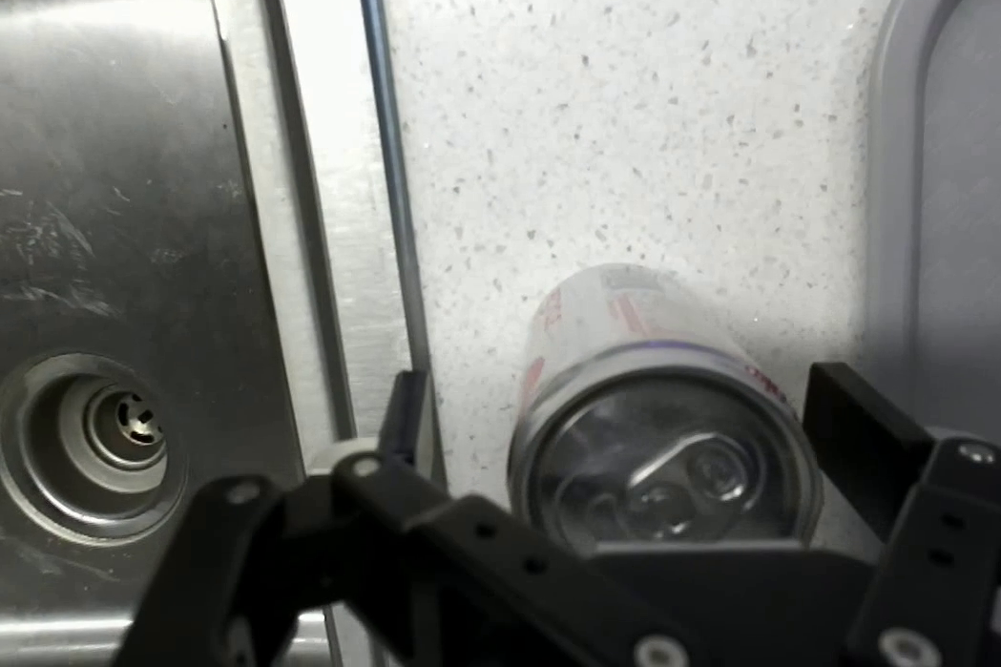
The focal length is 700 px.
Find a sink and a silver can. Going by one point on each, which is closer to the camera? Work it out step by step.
Sink: pixel (138, 218), depth ≈ 34.7 cm
Silver can: pixel (653, 409), depth ≈ 12.7 cm
Depths: 12.7 < 34.7
Closer to the camera: silver can
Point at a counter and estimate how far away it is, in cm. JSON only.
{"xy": [635, 151], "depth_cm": 21.6}
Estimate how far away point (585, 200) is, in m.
0.220
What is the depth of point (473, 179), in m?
0.222
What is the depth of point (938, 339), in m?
0.216
